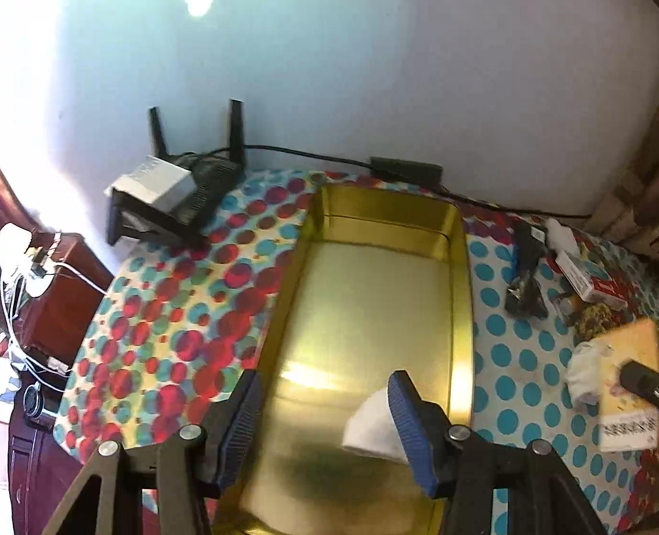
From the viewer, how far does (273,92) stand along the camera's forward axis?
32.4 cm

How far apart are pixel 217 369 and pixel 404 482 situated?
0.613ft

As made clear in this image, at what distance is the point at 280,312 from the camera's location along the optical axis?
0.771ft

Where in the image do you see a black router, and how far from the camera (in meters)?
(214, 181), 0.351 meters

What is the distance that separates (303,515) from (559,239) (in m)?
0.408

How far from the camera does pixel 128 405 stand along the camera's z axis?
21.1 centimetres

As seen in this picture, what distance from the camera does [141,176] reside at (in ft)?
1.054

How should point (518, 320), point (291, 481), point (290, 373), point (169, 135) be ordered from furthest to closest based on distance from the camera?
point (169, 135) > point (518, 320) > point (290, 373) > point (291, 481)

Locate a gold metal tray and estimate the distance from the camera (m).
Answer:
(464, 302), 0.227 m

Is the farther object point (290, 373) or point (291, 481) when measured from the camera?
point (290, 373)

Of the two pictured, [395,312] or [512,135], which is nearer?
[395,312]

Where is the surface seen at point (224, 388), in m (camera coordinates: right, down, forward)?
(-0.092, 0.105, 0.228)

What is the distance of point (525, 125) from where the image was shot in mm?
276

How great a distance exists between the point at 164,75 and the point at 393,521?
568 mm

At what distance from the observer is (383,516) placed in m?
0.159

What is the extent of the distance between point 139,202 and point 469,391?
0.311 meters

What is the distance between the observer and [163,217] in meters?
0.253

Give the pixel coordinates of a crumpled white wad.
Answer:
(584, 373)

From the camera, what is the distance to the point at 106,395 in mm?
214

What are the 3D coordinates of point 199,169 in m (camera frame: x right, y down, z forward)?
(-0.175, -0.137, 0.356)
